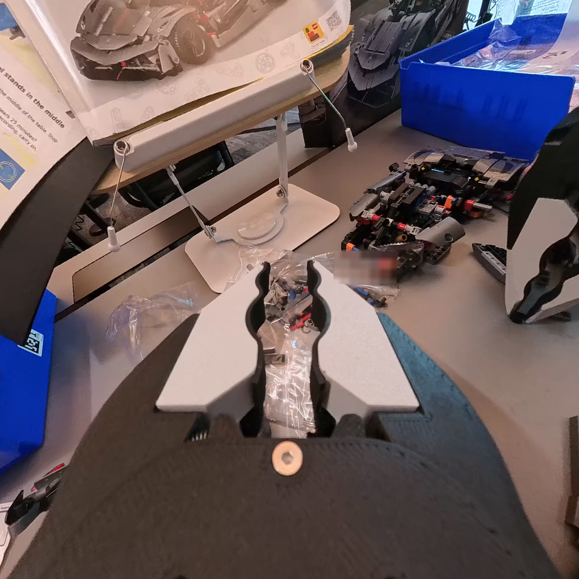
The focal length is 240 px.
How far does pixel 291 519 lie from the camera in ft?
0.136

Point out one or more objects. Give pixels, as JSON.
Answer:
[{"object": "table", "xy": [438, 360]}]

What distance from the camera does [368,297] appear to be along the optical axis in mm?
263

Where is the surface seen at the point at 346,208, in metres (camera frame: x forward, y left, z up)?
(0.374, -0.087, 0.125)

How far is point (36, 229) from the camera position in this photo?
0.741ft

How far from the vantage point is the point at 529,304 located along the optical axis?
213 millimetres

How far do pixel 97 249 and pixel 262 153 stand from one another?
1.359 feet

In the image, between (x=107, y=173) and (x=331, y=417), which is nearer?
(x=331, y=417)

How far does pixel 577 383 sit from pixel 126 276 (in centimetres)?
55.3

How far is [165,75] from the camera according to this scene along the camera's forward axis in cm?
21.3

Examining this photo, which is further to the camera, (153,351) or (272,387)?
(272,387)

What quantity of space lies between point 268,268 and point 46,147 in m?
0.245

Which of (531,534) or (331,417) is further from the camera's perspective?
(331,417)

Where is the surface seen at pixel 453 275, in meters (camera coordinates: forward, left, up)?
(0.260, -0.175, 0.015)

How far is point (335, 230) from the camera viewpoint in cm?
34.8

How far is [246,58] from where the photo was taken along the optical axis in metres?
0.231

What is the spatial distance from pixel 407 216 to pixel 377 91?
0.390 m

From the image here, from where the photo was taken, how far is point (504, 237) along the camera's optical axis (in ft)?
0.896
